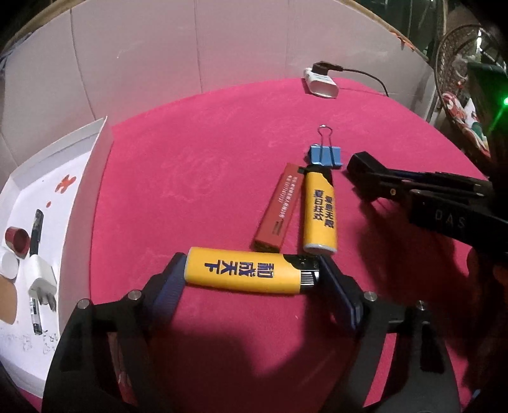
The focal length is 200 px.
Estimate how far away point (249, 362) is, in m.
0.083
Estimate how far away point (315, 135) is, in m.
0.212
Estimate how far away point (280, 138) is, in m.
0.206
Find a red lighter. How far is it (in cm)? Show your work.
Location: (281, 210)
Opposite edges: (268, 204), (293, 214)
Size in the image = sqrt((293 - 268)**2 + (214 - 204)**2) = 27 px
True size ~ 1.8 cm
Depth = focal length * true size / size in the image = 200 * 1.8 / 27 = 13.3 cm
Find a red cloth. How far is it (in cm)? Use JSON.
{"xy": [206, 159], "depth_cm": 18.2}
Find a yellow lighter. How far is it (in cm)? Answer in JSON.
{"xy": [251, 275], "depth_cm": 10.3}
